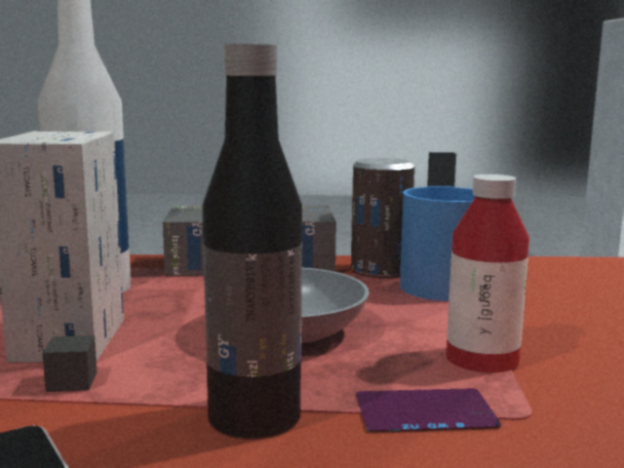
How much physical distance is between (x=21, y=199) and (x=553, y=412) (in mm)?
395

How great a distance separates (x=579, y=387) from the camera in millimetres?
506

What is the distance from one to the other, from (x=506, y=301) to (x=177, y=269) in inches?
14.75

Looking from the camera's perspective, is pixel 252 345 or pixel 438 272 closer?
pixel 252 345

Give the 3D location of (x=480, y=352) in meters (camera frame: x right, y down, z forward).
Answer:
(0.124, 0.087, 0.523)

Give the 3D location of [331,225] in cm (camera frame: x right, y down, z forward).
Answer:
(2.0, -0.9, 75.9)

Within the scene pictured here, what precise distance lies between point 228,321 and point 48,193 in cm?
18.4

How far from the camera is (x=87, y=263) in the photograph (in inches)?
20.40

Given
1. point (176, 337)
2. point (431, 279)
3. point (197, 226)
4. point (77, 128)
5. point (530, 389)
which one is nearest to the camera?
point (530, 389)

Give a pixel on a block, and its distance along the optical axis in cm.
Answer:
(69, 364), 48.4 cm

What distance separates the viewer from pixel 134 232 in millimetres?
3980

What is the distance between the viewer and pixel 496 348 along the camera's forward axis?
0.521 meters

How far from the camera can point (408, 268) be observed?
0.704 meters

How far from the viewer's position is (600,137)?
94.32 inches

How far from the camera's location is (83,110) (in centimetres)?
64.3

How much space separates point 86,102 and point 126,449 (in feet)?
1.135

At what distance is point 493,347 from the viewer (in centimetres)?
52.0

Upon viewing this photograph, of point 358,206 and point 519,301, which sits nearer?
point 519,301
